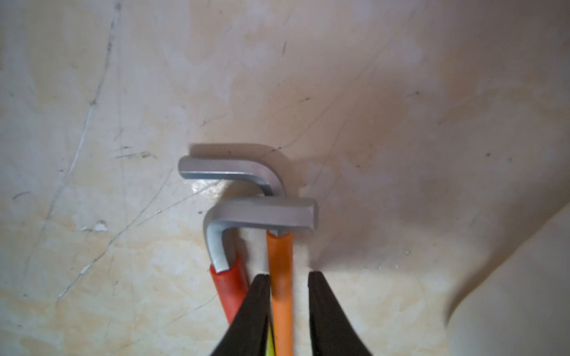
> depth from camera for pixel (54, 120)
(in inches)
3.1 inches
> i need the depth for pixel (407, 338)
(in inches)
4.8 inches
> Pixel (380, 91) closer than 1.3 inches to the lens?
No
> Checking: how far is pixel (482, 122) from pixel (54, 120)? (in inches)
6.6 inches
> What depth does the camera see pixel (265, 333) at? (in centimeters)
8.1 centimeters
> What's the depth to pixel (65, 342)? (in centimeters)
13.3 centimeters
